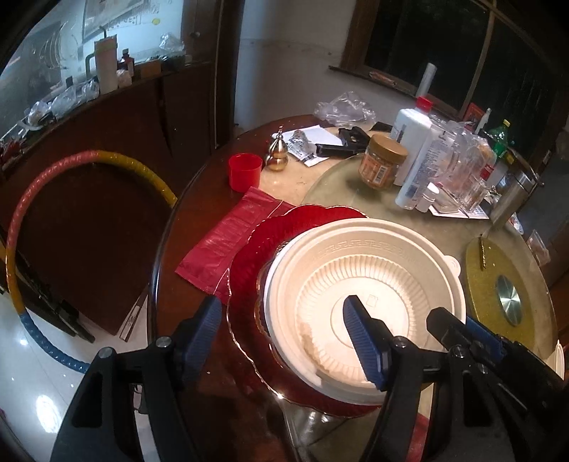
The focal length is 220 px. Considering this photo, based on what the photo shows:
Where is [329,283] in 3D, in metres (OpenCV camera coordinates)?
(0.039, 0.035, 0.174)

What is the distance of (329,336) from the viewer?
14.5 cm

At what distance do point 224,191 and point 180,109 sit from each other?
0.965m

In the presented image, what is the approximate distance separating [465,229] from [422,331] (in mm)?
422

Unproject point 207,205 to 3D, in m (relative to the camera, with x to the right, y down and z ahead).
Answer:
(-0.112, -0.052, 0.311)

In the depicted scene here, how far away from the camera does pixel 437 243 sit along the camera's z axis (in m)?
0.335

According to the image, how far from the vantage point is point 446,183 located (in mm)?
423

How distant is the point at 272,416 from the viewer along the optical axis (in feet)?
0.517

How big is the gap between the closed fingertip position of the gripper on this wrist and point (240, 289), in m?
0.040

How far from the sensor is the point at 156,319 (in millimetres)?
198

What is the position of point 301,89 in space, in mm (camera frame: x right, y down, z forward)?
(136, -1072, 1287)

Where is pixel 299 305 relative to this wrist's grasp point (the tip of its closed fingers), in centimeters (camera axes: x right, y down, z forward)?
(1.3, 1.3, 2.5)

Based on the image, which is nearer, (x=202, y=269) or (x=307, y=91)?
(x=202, y=269)

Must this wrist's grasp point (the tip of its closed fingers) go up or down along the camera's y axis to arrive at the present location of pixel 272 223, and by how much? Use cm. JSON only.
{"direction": "up", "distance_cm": 5.1}

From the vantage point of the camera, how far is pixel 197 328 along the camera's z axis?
3.31 inches

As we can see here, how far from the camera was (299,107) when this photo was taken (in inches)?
54.97

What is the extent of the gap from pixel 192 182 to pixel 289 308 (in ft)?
0.955

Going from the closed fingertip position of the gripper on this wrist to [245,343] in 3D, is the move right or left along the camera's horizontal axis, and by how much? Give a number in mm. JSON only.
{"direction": "left", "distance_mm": 24}

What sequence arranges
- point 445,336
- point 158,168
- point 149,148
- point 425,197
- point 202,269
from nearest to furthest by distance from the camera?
1. point 445,336
2. point 202,269
3. point 425,197
4. point 149,148
5. point 158,168

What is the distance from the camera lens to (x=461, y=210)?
387 millimetres

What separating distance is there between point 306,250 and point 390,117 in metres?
1.532

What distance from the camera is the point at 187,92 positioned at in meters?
0.901

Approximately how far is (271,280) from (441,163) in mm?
322

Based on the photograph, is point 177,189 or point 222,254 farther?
point 177,189

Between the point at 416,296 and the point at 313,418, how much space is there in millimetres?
150

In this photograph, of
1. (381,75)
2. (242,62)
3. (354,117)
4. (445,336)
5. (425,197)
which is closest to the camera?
(445,336)

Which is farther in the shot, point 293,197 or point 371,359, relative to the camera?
point 293,197
